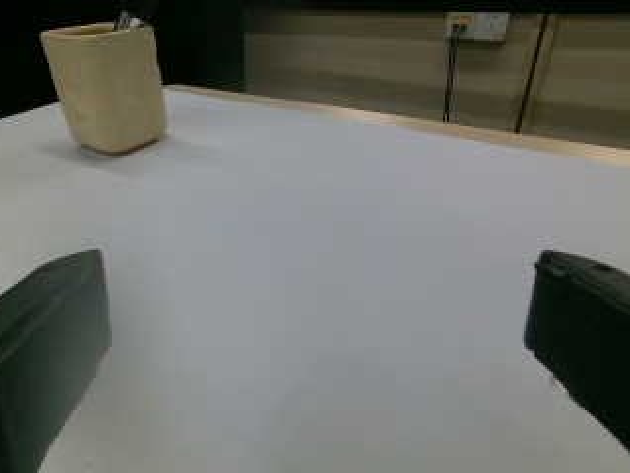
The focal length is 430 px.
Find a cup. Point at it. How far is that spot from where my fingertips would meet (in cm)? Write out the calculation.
Where the fingertips would meet: pixel (310, 260), depth ≈ 11.2 cm
Cup: pixel (101, 60), depth ≈ 37.0 cm
Ahead = object depth - fingertip depth = 37.0 - 11.2 = 25.8 cm
Right of the fingertips ≈ -16.1 cm
Down from the fingertips ≈ -15.9 cm
Total distance = √(ahead² + right² + down²) = √(25.8² + (-16.1)² + (-15.9)²) = 34.3 cm
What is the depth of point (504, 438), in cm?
15.8
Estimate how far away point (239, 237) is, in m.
0.28
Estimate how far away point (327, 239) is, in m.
0.28
